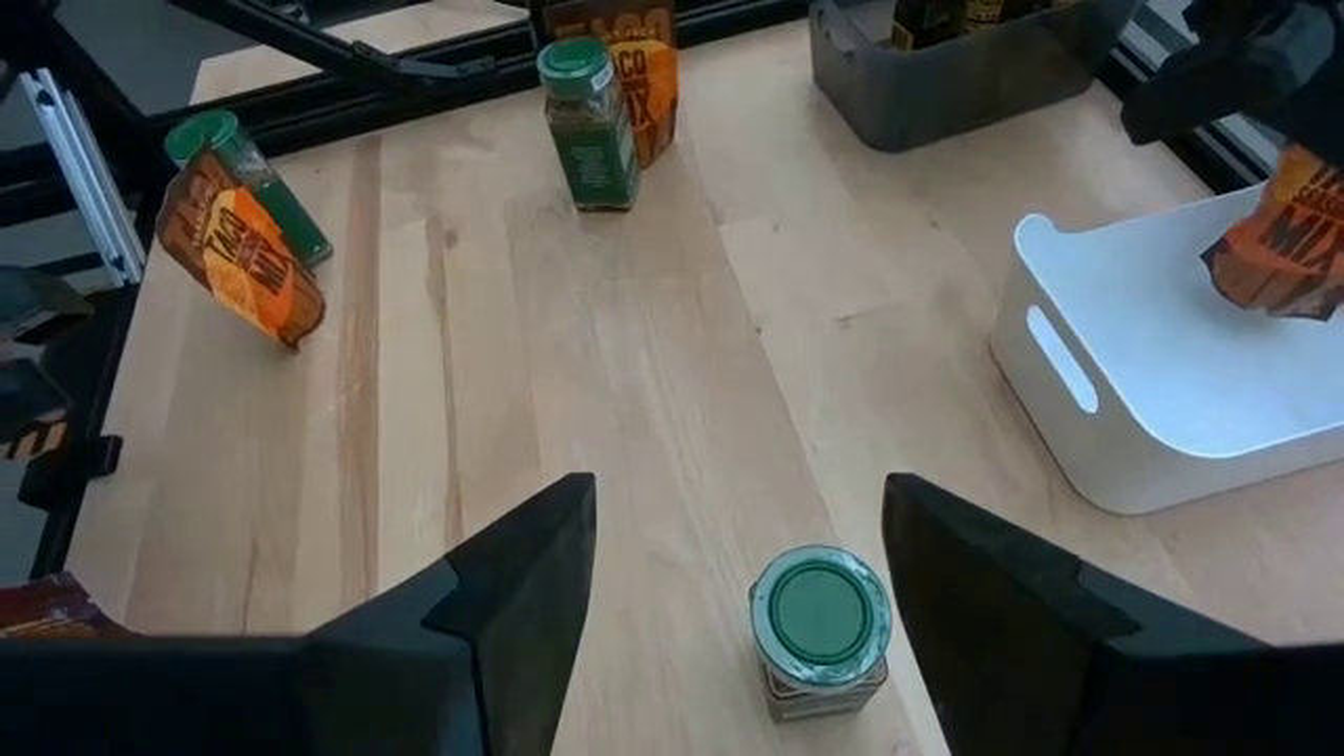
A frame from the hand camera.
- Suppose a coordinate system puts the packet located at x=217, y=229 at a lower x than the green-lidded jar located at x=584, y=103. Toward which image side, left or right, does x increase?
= right
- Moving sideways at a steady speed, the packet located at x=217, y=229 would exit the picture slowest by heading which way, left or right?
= right
